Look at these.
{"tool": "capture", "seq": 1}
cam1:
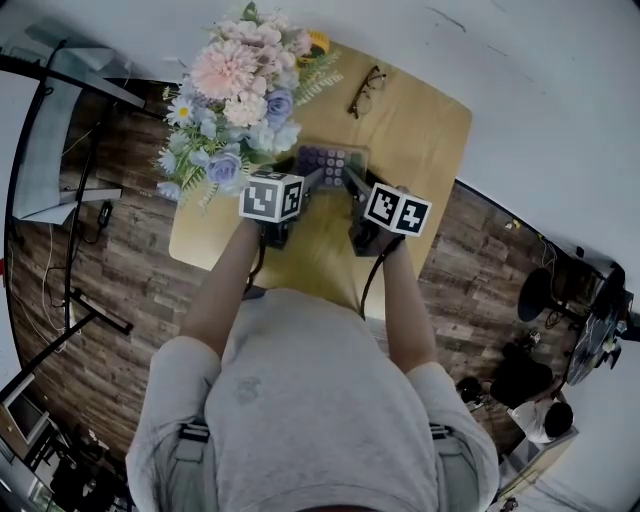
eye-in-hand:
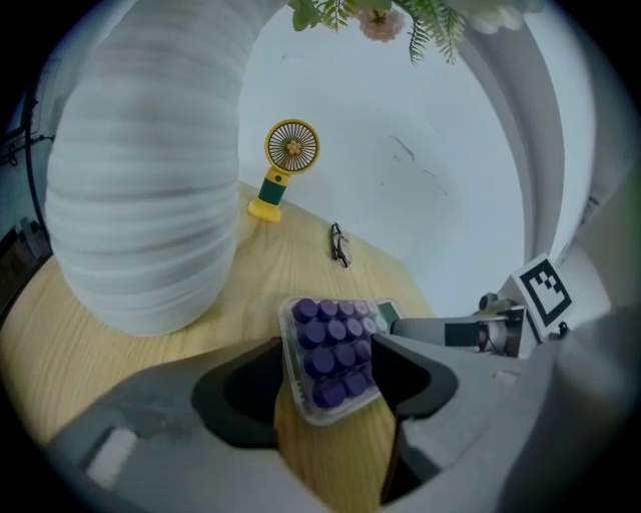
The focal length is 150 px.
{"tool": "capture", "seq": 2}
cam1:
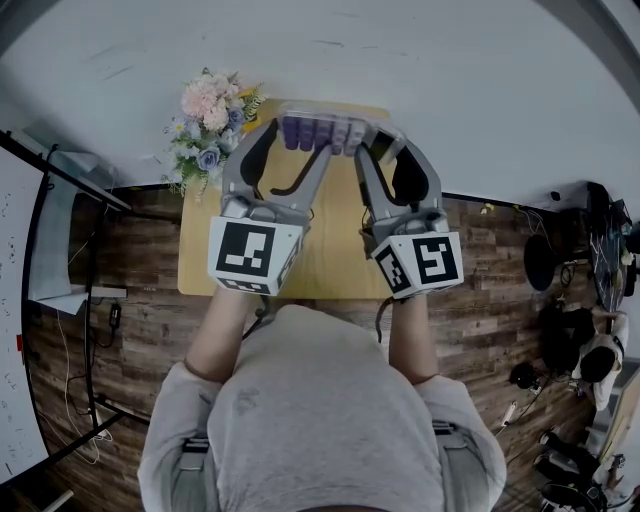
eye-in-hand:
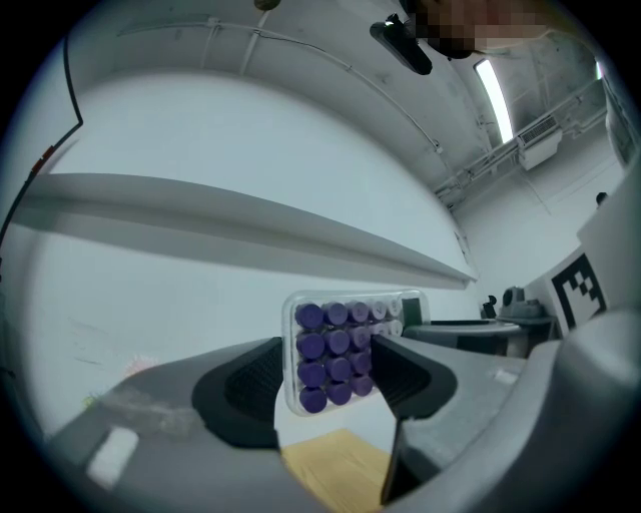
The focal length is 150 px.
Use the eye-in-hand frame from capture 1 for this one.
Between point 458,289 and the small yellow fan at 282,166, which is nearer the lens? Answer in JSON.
{"value": "small yellow fan at 282,166"}

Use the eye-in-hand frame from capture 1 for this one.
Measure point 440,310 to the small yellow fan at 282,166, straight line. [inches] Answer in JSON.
{"value_in": 35.0}

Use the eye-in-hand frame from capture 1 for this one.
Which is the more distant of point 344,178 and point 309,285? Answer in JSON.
{"value": "point 344,178"}

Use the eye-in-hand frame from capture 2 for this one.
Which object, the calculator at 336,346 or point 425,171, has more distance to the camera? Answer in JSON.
{"value": "point 425,171"}

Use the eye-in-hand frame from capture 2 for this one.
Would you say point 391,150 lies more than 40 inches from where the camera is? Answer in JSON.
{"value": true}

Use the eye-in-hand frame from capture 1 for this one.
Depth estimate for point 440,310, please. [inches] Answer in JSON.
{"value_in": 25.3}

